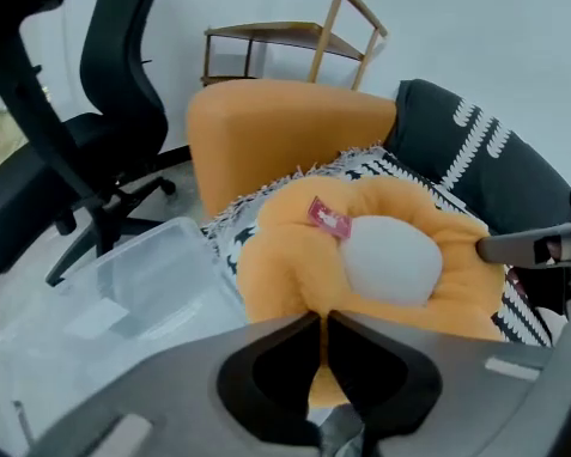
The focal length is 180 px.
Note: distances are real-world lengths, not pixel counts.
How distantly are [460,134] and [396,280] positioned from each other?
522 millimetres

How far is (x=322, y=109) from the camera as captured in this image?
0.811 feet

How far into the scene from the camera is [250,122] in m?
0.187

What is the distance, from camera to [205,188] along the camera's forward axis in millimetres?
238

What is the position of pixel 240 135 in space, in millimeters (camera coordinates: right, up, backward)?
(-53, 102, -190)

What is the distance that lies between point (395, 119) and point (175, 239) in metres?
0.630

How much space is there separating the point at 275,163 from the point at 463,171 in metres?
0.519

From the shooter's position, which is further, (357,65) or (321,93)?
(357,65)

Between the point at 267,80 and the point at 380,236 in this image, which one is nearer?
the point at 380,236

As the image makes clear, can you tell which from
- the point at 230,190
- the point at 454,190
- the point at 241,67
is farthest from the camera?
the point at 241,67

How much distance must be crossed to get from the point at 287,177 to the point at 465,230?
0.820ft

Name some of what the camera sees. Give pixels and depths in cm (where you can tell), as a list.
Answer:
- orange armchair (287, 126): 22.3 cm
- black office chair (72, 126)
- clear plastic storage bin (120, 281)

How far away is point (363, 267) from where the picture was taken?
138 mm

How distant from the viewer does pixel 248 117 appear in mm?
182

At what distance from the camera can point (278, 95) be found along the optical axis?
0.200 m

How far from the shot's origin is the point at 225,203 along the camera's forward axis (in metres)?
0.248

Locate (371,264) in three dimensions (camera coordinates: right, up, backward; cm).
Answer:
(7.1, -3.1, -13.8)

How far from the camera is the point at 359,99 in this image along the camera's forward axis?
0.309 metres
